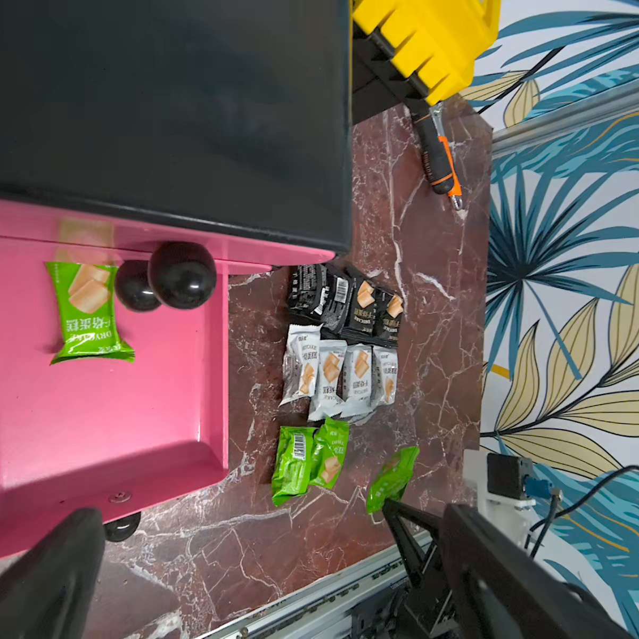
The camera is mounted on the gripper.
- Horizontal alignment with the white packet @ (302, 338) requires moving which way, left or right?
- Right
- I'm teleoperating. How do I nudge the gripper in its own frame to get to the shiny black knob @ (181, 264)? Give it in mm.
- 38 mm to the left / 37 mm up / 86 mm forward
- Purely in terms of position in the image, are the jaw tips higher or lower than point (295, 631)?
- Higher
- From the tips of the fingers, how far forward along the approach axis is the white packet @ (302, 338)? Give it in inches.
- About 10.5 in
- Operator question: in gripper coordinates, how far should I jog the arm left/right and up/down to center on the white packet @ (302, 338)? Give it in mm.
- 33 mm to the right / 100 mm down
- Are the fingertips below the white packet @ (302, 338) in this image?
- Yes
